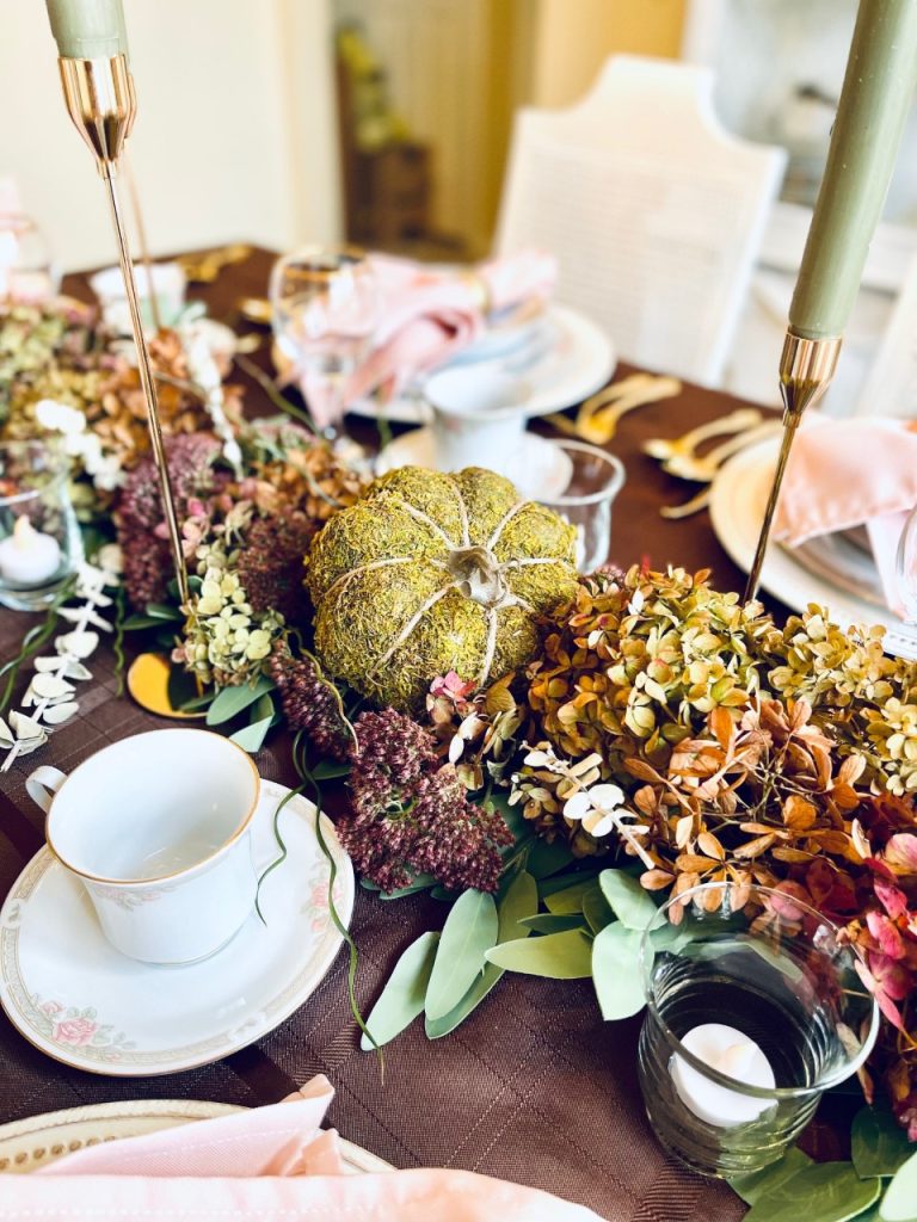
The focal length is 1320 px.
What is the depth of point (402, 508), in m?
0.584
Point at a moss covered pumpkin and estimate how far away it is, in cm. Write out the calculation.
Location: (436, 581)
Edges: (315, 633), (570, 525)
Apparent span = √((570 - 315)² + (633 - 525)²) = 277 px
Physical span ≈ 12.0 cm
Depth = focal length · physical span / apparent span = 1320 · 12.0 / 277 = 57.2 cm
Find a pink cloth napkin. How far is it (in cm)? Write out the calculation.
Location: (430, 319)
Edges: (306, 397), (541, 251)
Apparent span = √((541 - 306)² + (397 - 251)²) = 277 px
Physical span ≈ 19.1 cm
Depth = focal length · physical span / apparent span = 1320 · 19.1 / 277 = 91.0 cm
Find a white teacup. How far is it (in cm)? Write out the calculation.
Location: (158, 838)
Edges: (114, 744), (209, 954)
Apparent span = √((209 - 114)² + (954 - 744)²) = 230 px
Physical span ≈ 9.5 cm
Depth = focal length · physical span / apparent span = 1320 · 9.5 / 230 = 54.5 cm
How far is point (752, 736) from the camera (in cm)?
50.4
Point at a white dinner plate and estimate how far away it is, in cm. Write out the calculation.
Location: (542, 366)
Edges: (351, 411), (610, 345)
Apparent span = √((610 - 351)² + (411 - 345)²) = 267 px
Physical span ≈ 19.3 cm
Depth = focal length · physical span / apparent span = 1320 · 19.3 / 267 = 95.4 cm
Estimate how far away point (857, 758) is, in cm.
49.3
